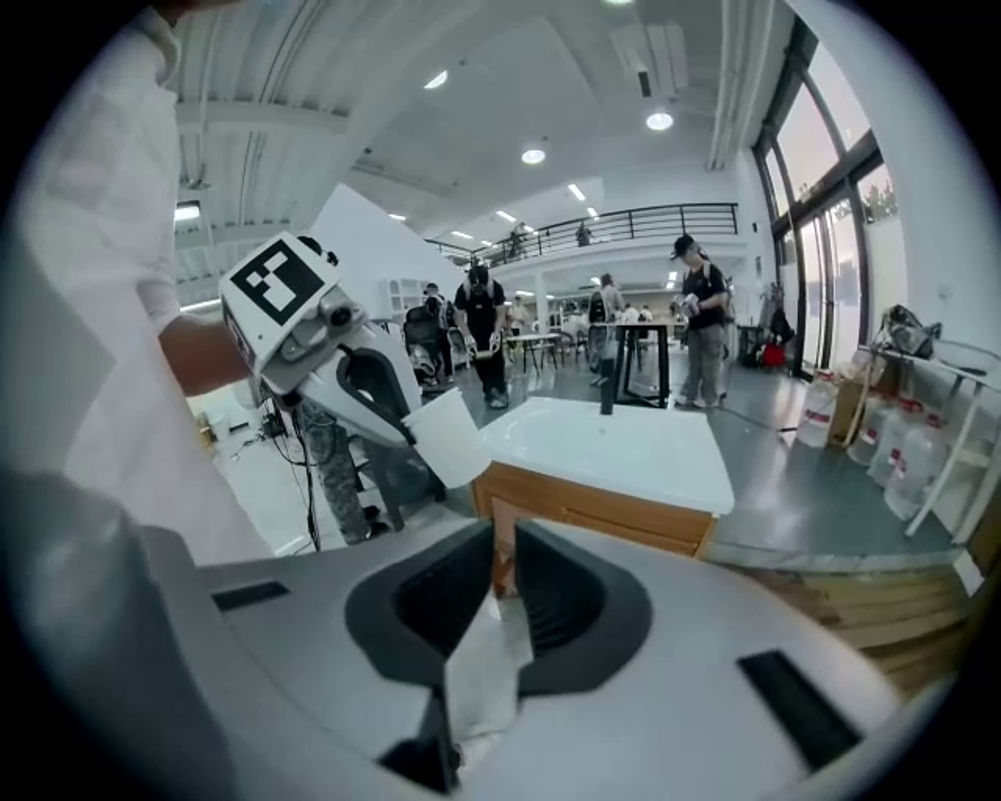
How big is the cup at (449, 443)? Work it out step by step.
Real size: about 8.6 cm
Edges: (428, 400), (469, 483)
Apparent size = sqrt((469 - 428)^2 + (483 - 400)^2) = 93 px
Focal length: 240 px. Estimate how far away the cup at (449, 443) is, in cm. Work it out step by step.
Depth = focal length * real size / apparent size = 240 * 8.6 / 93 = 22.2 cm
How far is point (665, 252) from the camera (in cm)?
408.7
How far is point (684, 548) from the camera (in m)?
0.33
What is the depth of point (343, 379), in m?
0.18
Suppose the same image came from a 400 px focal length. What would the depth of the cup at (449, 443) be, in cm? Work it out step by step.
Depth = focal length * real size / apparent size = 400 * 8.6 / 93 = 37.0 cm
